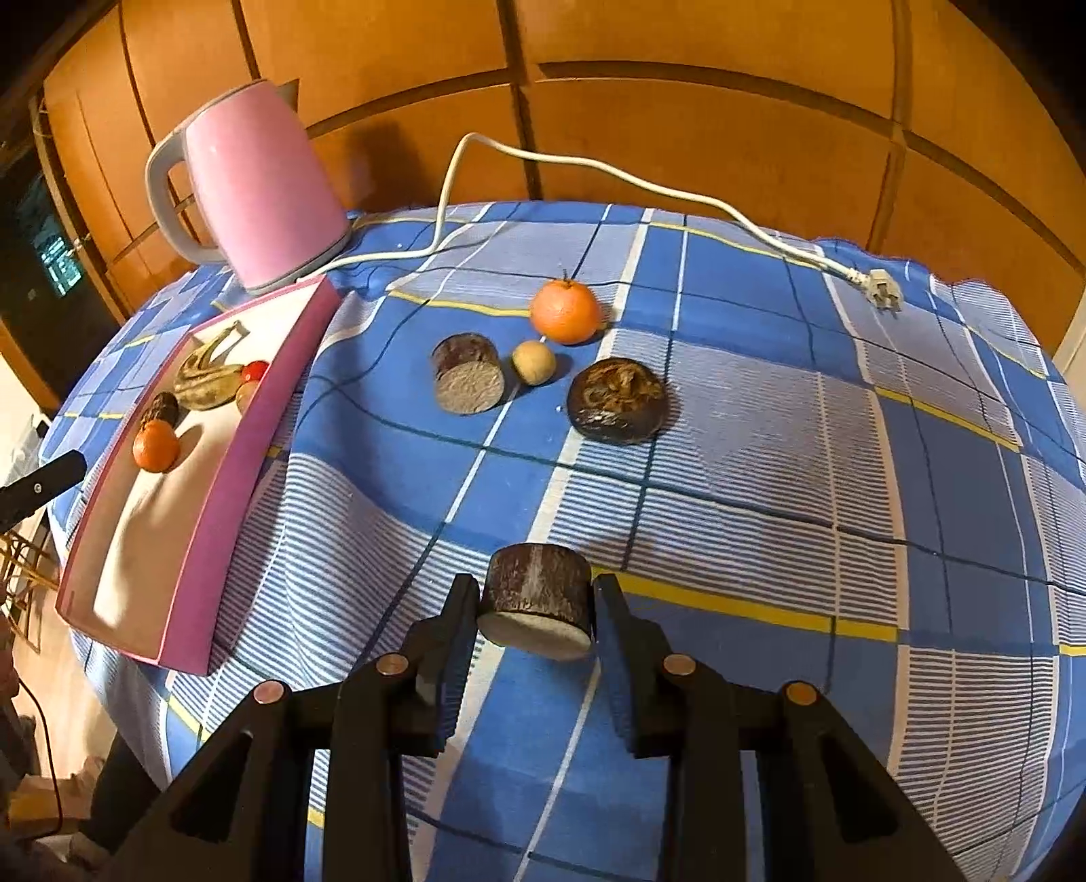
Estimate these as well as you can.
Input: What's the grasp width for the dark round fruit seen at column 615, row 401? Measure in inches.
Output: 1.9
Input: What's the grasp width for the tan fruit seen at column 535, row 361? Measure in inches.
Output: 0.9
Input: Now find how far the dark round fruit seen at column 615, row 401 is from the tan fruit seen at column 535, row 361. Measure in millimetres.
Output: 52
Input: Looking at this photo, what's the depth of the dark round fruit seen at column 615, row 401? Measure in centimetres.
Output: 17.8
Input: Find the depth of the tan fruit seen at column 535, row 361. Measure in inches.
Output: 8.2
